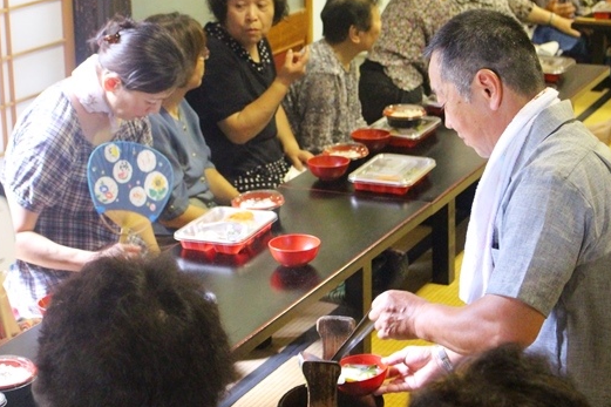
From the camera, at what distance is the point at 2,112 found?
14.1 ft

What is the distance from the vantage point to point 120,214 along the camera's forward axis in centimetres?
295

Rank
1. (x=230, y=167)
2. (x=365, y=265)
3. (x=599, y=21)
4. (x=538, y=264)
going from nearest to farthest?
(x=538, y=264), (x=365, y=265), (x=230, y=167), (x=599, y=21)

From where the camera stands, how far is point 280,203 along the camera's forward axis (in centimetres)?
341

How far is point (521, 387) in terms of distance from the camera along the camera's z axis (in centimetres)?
112

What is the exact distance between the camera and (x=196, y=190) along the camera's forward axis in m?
3.89

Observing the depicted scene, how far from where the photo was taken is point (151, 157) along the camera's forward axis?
2.94 meters

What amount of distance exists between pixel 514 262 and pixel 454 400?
93 centimetres

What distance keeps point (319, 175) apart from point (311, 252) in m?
0.78

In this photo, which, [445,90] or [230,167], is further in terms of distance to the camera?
[230,167]

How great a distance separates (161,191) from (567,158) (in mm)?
1285

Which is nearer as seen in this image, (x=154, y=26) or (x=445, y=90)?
(x=445, y=90)

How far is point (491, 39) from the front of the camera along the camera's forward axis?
214 cm

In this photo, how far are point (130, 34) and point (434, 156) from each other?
4.66 ft

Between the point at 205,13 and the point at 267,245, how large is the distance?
260 cm

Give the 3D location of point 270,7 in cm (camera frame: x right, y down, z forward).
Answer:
(-14, -75, 419)

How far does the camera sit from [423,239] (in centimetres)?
470

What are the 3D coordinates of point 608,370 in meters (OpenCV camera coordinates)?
(0.58, 0.32, 2.09)

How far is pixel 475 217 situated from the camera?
221 centimetres

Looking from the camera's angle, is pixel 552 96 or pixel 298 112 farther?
pixel 298 112

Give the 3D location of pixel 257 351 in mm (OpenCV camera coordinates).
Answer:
(-171, 525, 3881)

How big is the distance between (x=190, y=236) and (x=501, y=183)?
122cm

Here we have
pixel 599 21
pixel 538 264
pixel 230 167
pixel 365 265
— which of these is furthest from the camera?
pixel 599 21
